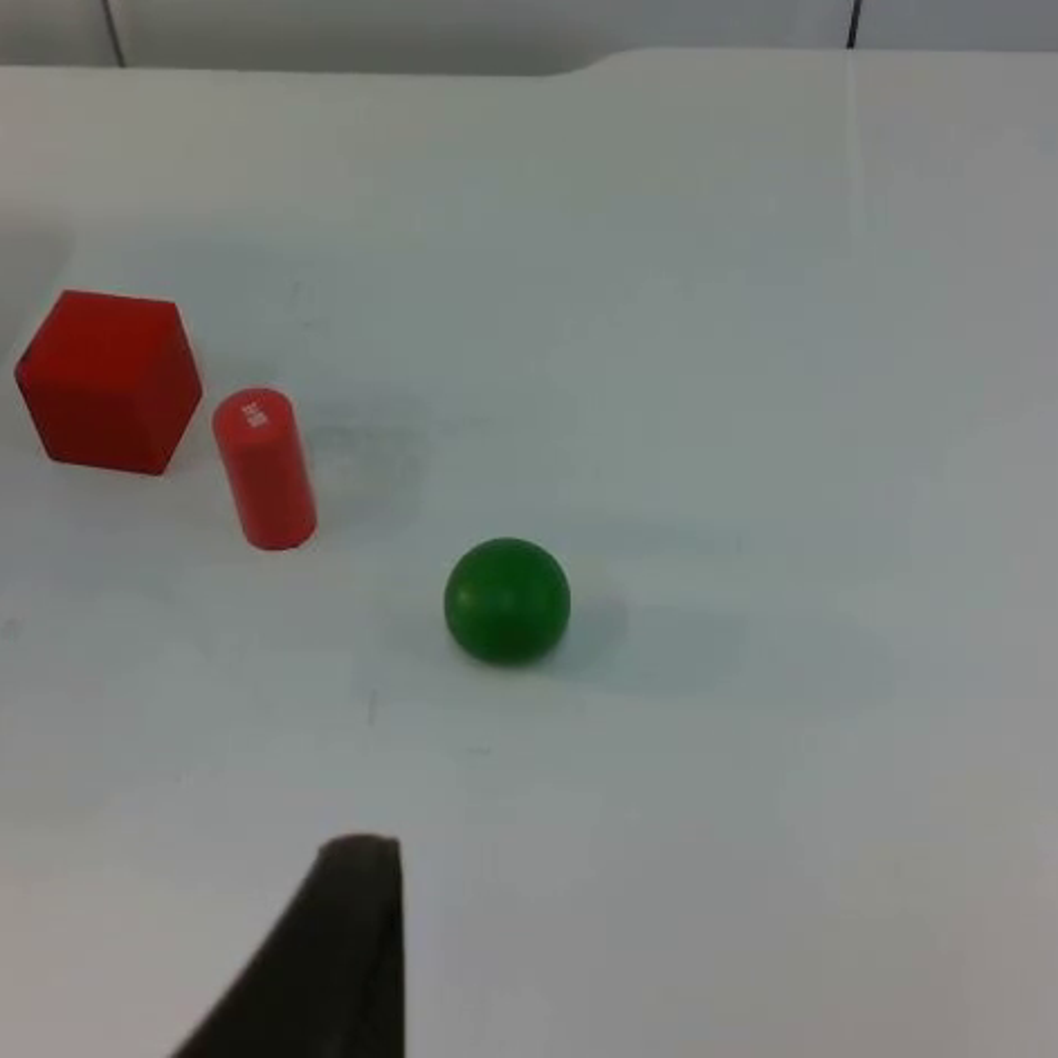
Identify the smaller object in real life: the red cube at (106,374) or the green ball.
Options: the red cube | the green ball
Answer:
the green ball
Does the red cylinder measure under 10 mm across?
Options: Yes | No
Answer:
No
Regarding the picture, is the green ball down or up from the red cylinder?
Options: down | up
Answer:
down
